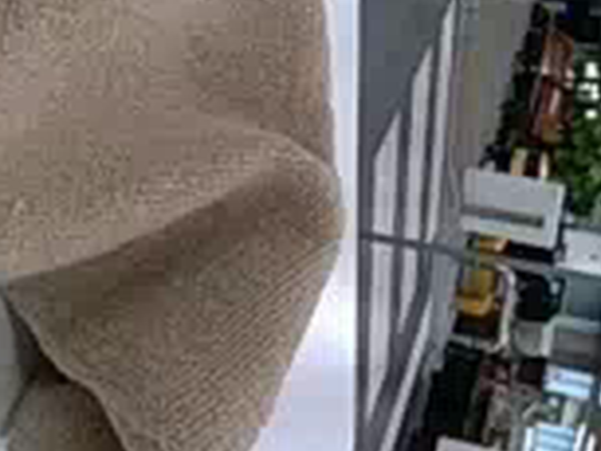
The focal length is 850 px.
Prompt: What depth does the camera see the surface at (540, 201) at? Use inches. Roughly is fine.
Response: Roughly 306 inches from the viewpoint.

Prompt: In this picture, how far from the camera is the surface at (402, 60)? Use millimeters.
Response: The surface at (402, 60) sits about 5099 millimeters away.

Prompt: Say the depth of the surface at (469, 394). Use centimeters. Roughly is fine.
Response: The surface at (469, 394) sits about 970 centimeters away.

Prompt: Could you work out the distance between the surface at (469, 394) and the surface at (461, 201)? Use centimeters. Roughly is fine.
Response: Somewhere around 278 centimeters.

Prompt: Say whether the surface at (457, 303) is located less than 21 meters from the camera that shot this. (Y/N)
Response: Y

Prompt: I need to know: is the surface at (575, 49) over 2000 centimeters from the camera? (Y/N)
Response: N

